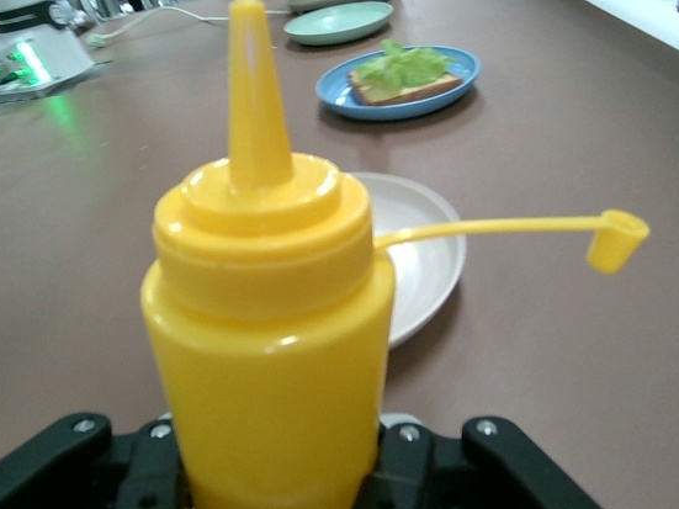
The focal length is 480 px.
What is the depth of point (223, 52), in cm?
90.8
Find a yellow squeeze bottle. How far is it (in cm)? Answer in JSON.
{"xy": [264, 339], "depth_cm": 7.5}
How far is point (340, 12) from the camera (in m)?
0.94
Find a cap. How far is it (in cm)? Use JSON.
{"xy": [616, 239], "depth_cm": 12.7}
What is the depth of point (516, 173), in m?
0.41
